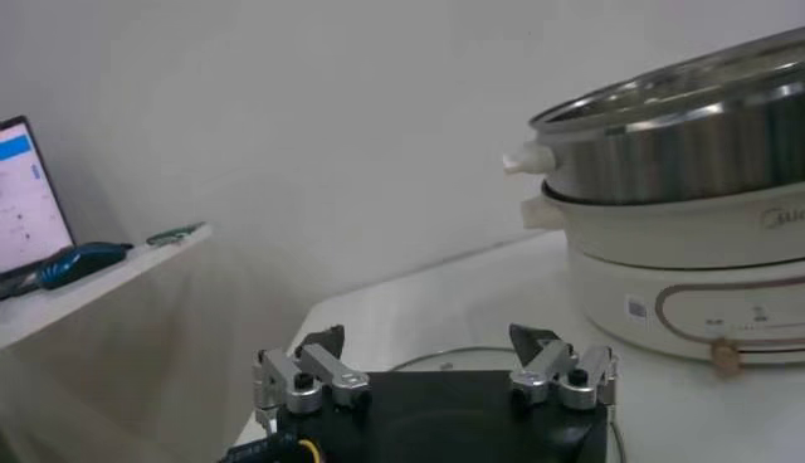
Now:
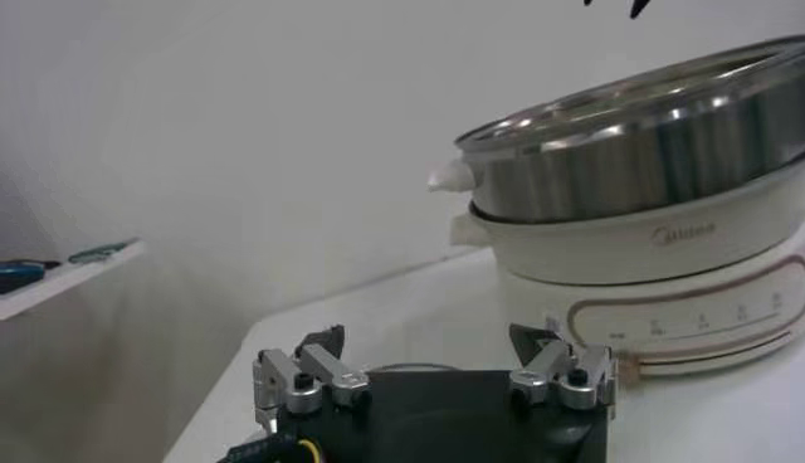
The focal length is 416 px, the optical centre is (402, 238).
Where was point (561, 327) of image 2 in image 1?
[647, 313]
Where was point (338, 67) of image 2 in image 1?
[396, 51]
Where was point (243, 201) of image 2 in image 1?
[300, 187]
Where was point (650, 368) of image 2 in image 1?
[752, 356]
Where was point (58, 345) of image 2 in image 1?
[128, 323]
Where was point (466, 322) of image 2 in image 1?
[531, 308]
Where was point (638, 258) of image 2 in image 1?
[743, 241]
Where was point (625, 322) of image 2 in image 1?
[724, 308]
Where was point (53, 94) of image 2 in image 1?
[124, 85]
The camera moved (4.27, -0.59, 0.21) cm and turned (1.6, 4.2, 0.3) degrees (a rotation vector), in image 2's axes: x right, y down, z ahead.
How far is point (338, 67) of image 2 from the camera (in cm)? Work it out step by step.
Match in image 1: (396, 51)
Lens distortion: small
With the camera's turn undone = (396, 51) rotated by (-1.6, -4.2, -0.3) degrees = (365, 64)
Disparity in x = 365 - 338 = 27 px
Pixels from centre = 365 - 402 = -37 px
Depth = (focal length * move right - pixels from centre * move ahead) / disparity = (416 * 4.27 - (-37) * 0.21) / 27 = (1776.32 - (-7.77)) / 27 = 1784.09 / 27 = 66.1 cm
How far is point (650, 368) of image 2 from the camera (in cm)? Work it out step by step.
Match in image 1: (752, 356)
Lens distortion: small
With the camera's turn undone = (752, 356) rotated by (-1.6, -4.2, -0.3) degrees = (706, 360)
Disparity in x = 706 - 650 = 56 px
Pixels from centre = 706 - 402 = 304 px
Depth = (focal length * move right - pixels from centre * move ahead) / disparity = (416 * 4.27 - 304 * 0.21) / 56 = (1776.32 - 63.84) / 56 = 1712.48 / 56 = 30.6 cm
